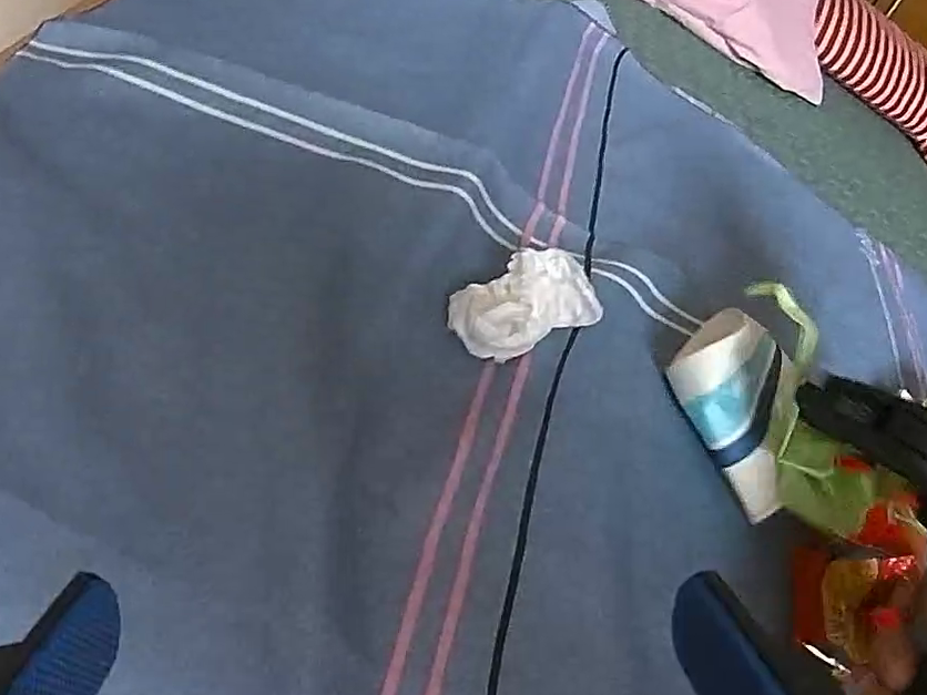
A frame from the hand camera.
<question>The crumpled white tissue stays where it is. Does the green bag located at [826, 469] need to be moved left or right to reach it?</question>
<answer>left</answer>
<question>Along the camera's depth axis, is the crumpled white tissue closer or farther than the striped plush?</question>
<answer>closer</answer>
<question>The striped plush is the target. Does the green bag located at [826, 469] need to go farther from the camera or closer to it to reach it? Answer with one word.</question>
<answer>farther</answer>
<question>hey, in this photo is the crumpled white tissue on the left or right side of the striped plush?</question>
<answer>left</answer>
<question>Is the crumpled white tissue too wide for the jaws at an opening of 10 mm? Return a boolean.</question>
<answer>true</answer>
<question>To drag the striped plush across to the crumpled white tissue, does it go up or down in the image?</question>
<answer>down</answer>
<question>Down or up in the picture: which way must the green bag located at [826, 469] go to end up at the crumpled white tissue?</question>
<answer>up</answer>
